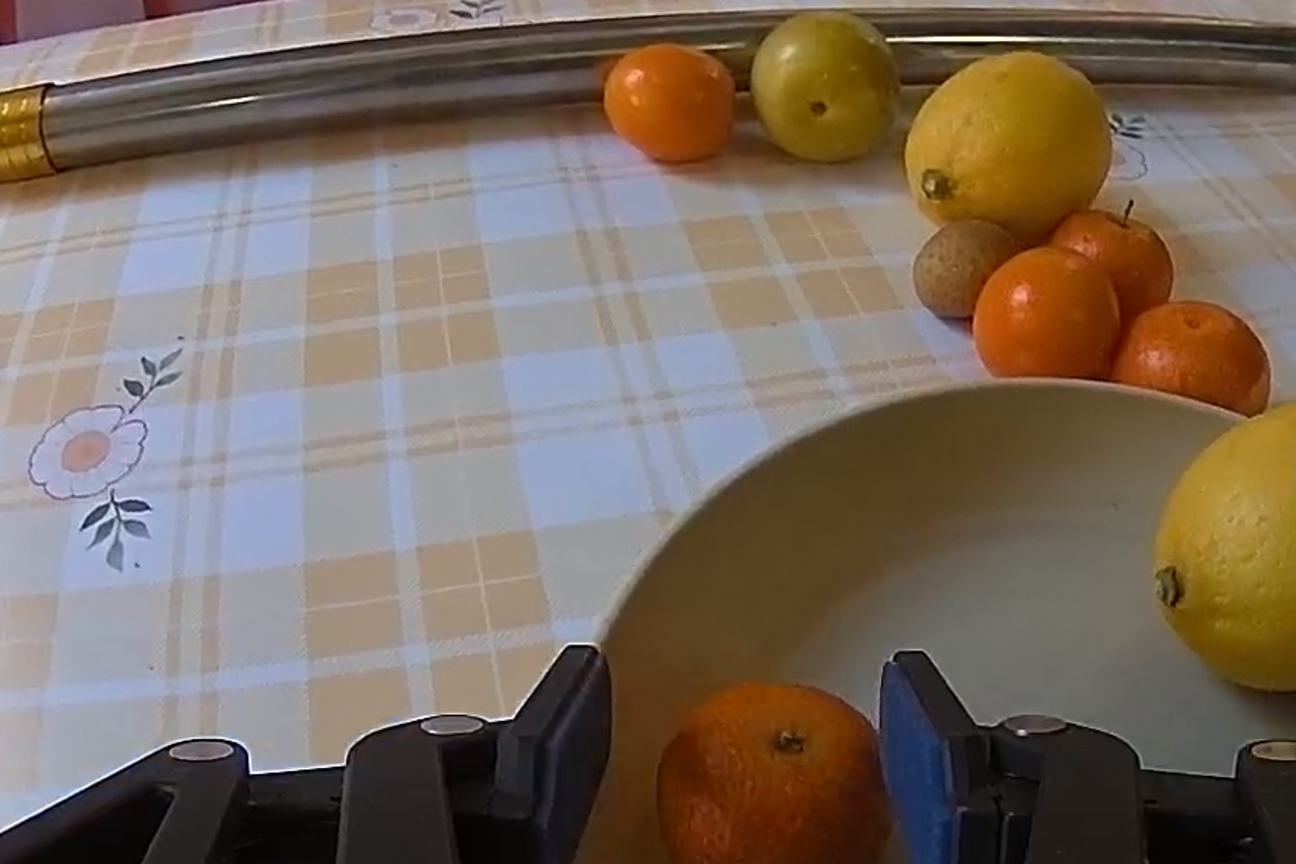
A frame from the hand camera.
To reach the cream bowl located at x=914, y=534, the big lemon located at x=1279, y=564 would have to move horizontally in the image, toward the left.
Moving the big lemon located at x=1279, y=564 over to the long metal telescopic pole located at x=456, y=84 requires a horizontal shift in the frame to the left.
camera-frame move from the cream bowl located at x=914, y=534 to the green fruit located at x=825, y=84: 1.0cm to the left, 12.0cm up and 9.8cm forward
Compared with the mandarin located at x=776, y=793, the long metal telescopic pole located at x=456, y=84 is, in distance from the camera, farther.
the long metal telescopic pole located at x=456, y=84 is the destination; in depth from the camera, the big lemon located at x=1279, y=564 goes farther
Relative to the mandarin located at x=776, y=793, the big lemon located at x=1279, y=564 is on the right in the image.
